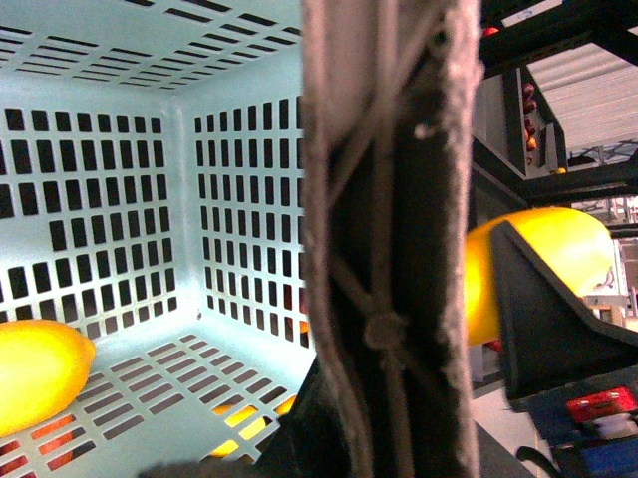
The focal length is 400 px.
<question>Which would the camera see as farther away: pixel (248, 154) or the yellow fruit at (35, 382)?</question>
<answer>pixel (248, 154)</answer>
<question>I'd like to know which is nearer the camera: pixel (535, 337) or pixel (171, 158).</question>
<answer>pixel (535, 337)</answer>
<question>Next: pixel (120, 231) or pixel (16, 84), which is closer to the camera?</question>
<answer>pixel (16, 84)</answer>
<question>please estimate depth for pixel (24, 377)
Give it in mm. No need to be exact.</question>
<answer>217</answer>
